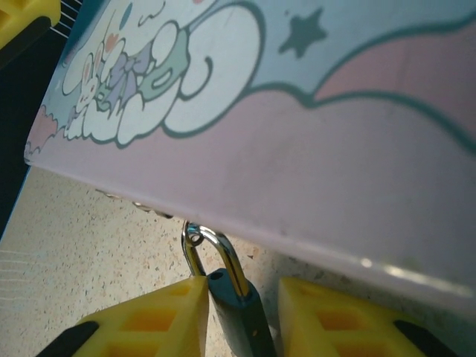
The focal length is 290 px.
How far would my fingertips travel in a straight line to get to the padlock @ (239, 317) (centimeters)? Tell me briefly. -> Something like 1.0 centimetres.
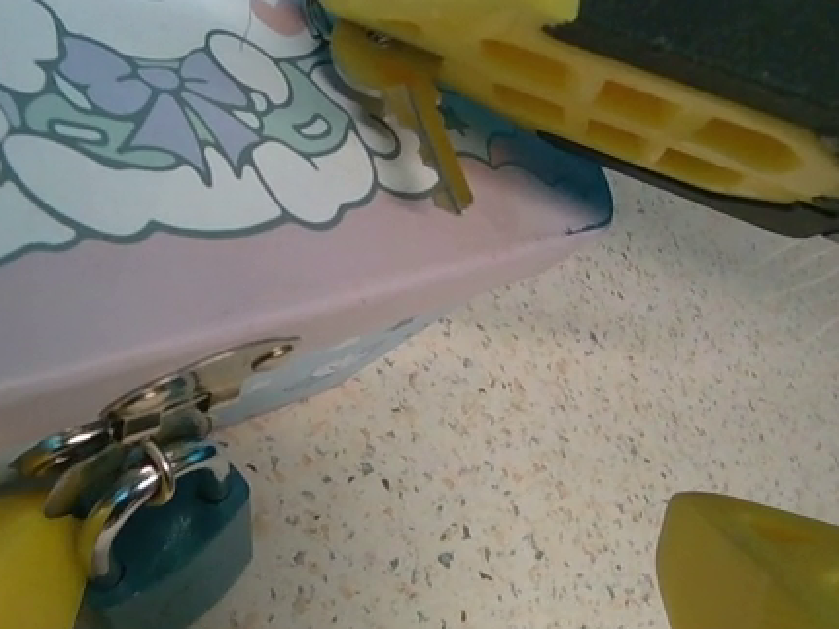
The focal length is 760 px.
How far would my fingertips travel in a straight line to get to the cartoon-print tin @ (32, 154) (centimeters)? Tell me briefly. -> Something like 5.9 centimetres.
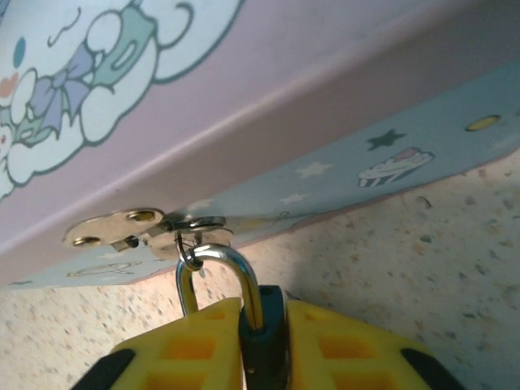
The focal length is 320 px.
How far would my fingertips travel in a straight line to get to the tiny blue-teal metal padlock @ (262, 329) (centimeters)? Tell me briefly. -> Something like 1.5 centimetres.
